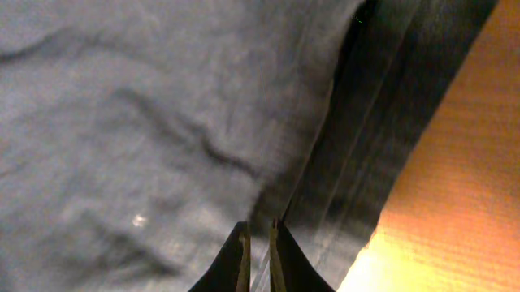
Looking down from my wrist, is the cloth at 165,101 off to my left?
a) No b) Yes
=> b
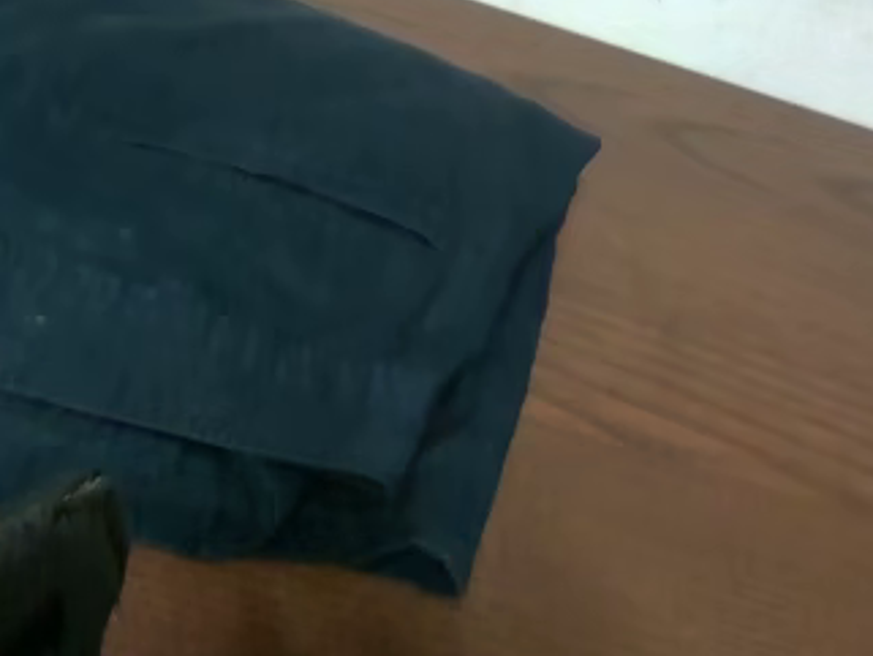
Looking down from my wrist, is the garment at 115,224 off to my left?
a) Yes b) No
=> a
